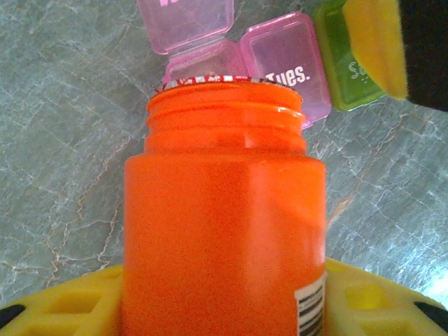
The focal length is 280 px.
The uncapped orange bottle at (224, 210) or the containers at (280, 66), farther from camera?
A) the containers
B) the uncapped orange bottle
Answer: A)
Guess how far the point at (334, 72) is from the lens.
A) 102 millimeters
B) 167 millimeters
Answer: A)
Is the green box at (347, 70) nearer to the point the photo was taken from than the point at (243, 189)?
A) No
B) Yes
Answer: A)
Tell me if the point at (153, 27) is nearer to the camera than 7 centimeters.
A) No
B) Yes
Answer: A)
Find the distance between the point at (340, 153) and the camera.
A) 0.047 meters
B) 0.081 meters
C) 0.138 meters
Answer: C)
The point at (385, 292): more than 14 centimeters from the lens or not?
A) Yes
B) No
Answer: B)
